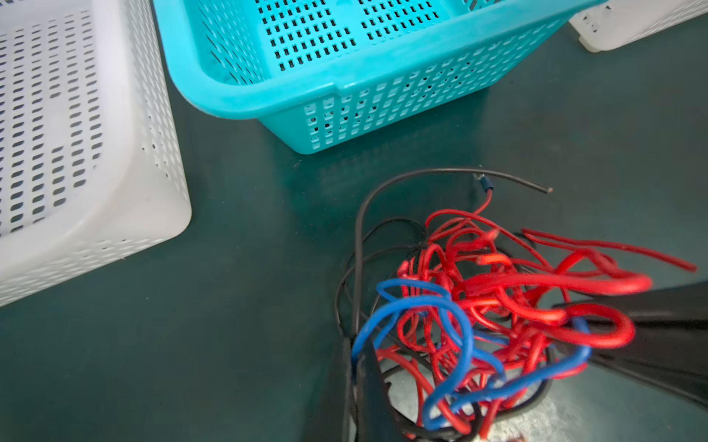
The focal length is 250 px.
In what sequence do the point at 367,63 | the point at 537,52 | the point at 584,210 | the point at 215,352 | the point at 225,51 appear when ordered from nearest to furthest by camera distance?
the point at 367,63 < the point at 225,51 < the point at 215,352 < the point at 584,210 < the point at 537,52

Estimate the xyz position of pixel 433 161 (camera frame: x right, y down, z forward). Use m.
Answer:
(0.070, -0.039, 0.205)

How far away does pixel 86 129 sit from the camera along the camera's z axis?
0.21 meters

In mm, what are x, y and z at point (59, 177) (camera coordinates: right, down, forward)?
(-236, -26, 201)

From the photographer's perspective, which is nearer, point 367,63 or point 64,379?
point 367,63

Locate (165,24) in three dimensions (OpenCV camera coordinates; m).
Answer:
(-0.082, -0.078, 0.110)

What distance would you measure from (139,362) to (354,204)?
0.584 feet

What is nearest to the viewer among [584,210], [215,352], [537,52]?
[215,352]

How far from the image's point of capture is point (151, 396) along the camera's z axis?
6.29 inches

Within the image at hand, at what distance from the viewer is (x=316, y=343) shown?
168 mm

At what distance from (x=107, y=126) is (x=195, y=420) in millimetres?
165

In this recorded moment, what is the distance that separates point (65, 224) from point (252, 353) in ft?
0.40

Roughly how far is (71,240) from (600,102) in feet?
1.17

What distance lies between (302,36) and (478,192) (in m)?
0.21

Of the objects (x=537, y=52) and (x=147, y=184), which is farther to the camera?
(x=537, y=52)

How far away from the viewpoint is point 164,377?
0.16 meters

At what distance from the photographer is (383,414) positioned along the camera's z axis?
5.7 cm

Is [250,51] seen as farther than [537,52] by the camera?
No

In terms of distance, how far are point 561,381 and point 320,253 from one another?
6.87 inches

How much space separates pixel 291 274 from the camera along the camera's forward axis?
0.593 feet

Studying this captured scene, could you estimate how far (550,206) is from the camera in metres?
0.19

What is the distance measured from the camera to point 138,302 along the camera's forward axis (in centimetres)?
17.7

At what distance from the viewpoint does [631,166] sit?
0.20 metres
